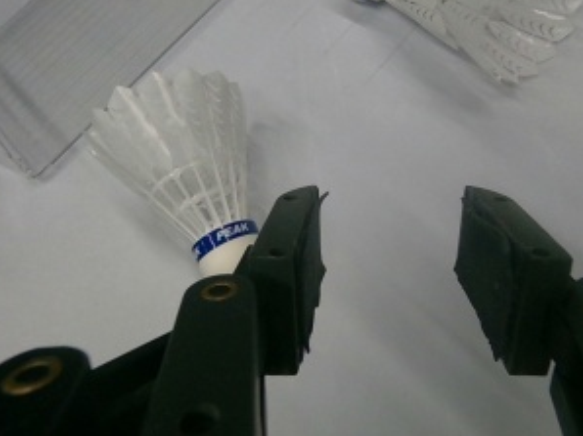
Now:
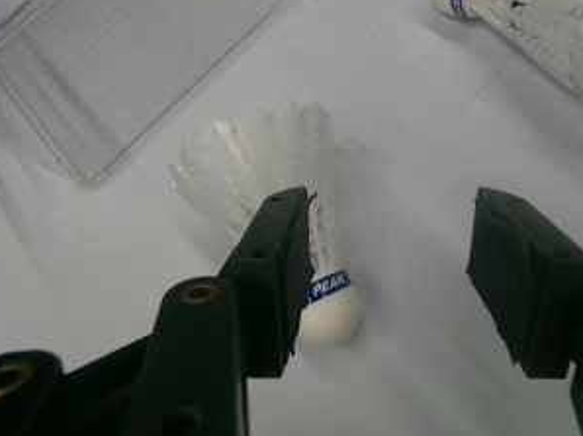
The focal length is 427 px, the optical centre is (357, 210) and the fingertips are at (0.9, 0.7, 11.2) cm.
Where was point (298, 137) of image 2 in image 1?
[198, 101]
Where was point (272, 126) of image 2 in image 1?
[172, 90]
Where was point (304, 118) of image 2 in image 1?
[204, 84]
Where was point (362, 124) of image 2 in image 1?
[281, 102]
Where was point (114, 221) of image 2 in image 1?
[61, 209]
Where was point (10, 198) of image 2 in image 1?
out of view
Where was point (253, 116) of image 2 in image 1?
[153, 81]
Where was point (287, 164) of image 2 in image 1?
[188, 124]
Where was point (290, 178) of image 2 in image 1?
[193, 140]
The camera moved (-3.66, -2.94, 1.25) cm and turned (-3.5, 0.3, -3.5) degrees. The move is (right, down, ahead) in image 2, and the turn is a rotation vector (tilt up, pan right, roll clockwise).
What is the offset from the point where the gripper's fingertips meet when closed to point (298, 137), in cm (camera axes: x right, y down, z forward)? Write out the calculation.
Match in image 1: (198, 101)
Lens distortion: small
With the camera's turn undone = (198, 101) rotated by (3.5, -0.3, 3.5) degrees = (200, 63)
Disparity in x = 200 - 298 = -98 px
Pixels from centre = 200 - 357 = -157 px
Depth = (focal length * move right - pixels from centre * move ahead) / disparity = (427 * (-3.66) - (-157) * 1.25) / (-98) = (-1562.82 - (-196.25)) / (-98) = -1366.57 / (-98) = 13.9 cm
Right of the camera = (x - centre x) * depth / focal length = (298 - 357) * 13.9 / 427 = -1.9 cm
Down from the camera = (y - centre y) * depth / focal length = (137 - 210) * 13.9 / 427 = -2.4 cm
Offset = (right, down, depth) - fingertips = (-1.9, -2.4, 13.9) - (0.9, 0.7, 11.2) = (-2.8, -3.1, 2.7) cm
Between the fingers? no
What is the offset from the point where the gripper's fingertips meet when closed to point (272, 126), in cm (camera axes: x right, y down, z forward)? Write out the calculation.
Match in image 1: (172, 90)
Lens distortion: small
With the camera's turn undone = (172, 90) rotated by (3.5, -0.3, 3.5) degrees = (174, 50)
Disparity in x = 174 - 272 = -98 px
Pixels from centre = 174 - 357 = -183 px
Depth = (focal length * move right - pixels from centre * move ahead) / disparity = (427 * (-3.66) - (-183) * 1.25) / (-98) = (-1562.82 - (-228.75)) / (-98) = -1334.07 / (-98) = 13.6 cm
Right of the camera = (x - centre x) * depth / focal length = (272 - 357) * 13.6 / 427 = -2.7 cm
Down from the camera = (y - centre y) * depth / focal length = (126 - 210) * 13.6 / 427 = -2.7 cm
Offset = (right, down, depth) - fingertips = (-2.7, -2.7, 13.6) - (0.9, 0.7, 11.2) = (-3.6, -3.4, 2.4) cm
Between the fingers? no
